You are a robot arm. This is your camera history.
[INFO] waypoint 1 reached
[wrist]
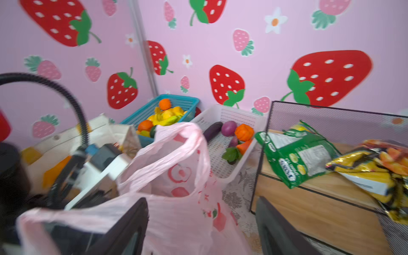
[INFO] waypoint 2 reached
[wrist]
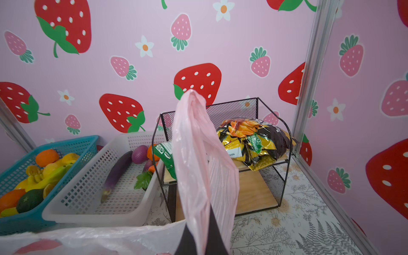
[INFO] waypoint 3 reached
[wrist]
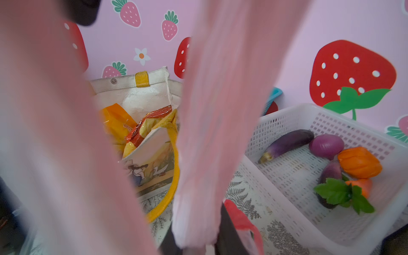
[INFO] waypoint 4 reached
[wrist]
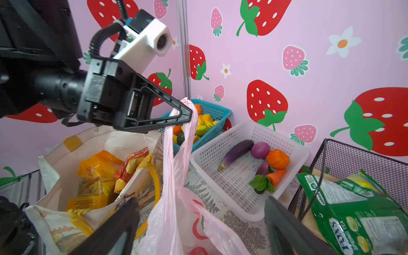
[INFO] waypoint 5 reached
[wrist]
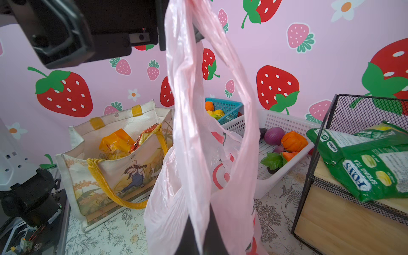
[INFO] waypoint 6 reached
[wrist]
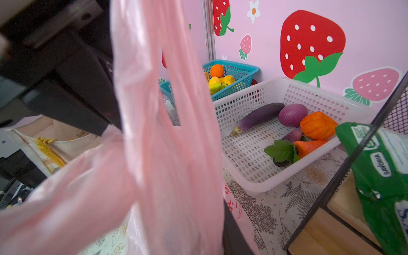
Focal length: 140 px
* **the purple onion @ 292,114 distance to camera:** 40.0 cm
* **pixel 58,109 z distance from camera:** 8.3 cm
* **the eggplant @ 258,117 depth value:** 44.8 cm
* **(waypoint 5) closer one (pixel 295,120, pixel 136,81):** pixel 295,120
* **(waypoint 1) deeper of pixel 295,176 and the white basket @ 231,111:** the white basket @ 231,111
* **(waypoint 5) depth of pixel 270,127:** 60.7 cm
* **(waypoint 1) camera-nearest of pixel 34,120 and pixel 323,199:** pixel 323,199
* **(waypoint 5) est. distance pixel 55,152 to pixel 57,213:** 33.1 cm
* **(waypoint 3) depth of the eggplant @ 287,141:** 41.3 cm
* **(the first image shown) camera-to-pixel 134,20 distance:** 72.4 cm
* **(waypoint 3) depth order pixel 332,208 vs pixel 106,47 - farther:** pixel 106,47
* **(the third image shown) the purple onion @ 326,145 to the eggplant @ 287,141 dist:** 9.0 cm
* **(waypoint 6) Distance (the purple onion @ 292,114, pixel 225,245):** 42.4 cm
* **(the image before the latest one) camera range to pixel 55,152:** 62.4 cm
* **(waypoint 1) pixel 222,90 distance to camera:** 65.7 cm
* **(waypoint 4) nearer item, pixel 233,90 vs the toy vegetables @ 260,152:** the toy vegetables @ 260,152
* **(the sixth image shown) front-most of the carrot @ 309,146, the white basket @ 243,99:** the carrot
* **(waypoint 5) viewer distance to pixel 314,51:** 43.7 cm
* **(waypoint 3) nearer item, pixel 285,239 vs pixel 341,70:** pixel 285,239
